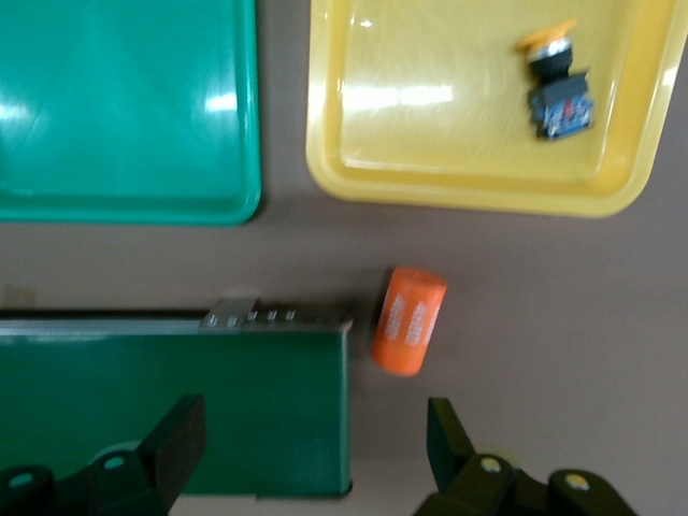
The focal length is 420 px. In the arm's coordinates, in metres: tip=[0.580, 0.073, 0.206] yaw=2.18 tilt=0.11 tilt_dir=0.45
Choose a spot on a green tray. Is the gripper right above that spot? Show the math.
Green tray: pixel (130, 96)
Going straight down, the gripper lands at: (336, 273)
Gap right in the picture ≈ -0.162 m
Gap up in the picture ≈ 0.151 m
Picture right, in the arm's axes = (cos(yaw), sin(yaw)) = (cos(2.18), sin(2.18)) = (-0.572, 0.820)
Picture up, in the arm's axes = (-sin(yaw), cos(yaw)) = (-0.820, -0.572)
Move = gap right × picture right + gap up × picture up = -0.162 × (-0.572, 0.820) + 0.151 × (-0.820, -0.572) = (-0.031, -0.219) m
New position = tip + move = (0.580, 0.073) + (-0.031, -0.219) = (0.549, -0.146) m
Length of the move = √((-0.031)² + (-0.219)²) = 0.221 m
Lined up (within 0.02 m)? 0.221 ≥ 0.02, so no
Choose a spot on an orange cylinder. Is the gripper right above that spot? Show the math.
Orange cylinder: pixel (416, 290)
Going straight down, the gripper lands at: (336, 273)
Gap right in the picture ≈ 0.065 m
Gap up in the picture ≈ -0.005 m
Picture right, in the arm's axes = (cos(yaw), sin(yaw)) = (cos(2.18), sin(2.18)) = (-0.572, 0.820)
Picture up, in the arm's axes = (-sin(yaw), cos(yaw)) = (-0.820, -0.572)
Move = gap right × picture right + gap up × picture up = 0.065 × (-0.572, 0.820) + (-0.005) × (-0.820, -0.572) = (-0.033, 0.056) m
New position = tip + move = (0.580, 0.073) + (-0.033, 0.056) = (0.547, 0.129) m
Length of the move = √((-0.033)² + 0.056²) = 0.065 m
Lined up (within 0.02 m)? 0.065 ≥ 0.02, so no
